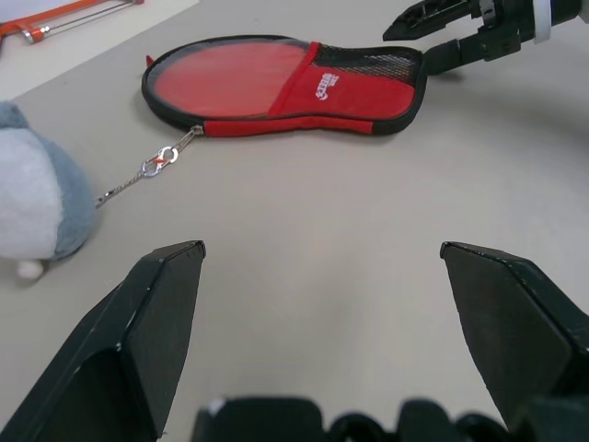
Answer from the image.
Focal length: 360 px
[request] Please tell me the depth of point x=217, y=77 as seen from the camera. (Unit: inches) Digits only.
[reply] 13.6
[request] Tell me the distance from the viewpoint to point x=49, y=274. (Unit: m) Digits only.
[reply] 0.217
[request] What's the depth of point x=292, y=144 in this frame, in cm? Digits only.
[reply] 29.4
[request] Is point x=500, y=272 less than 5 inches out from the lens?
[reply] yep
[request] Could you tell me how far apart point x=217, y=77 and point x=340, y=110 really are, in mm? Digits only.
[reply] 132
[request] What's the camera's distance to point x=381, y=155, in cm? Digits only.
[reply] 28.0
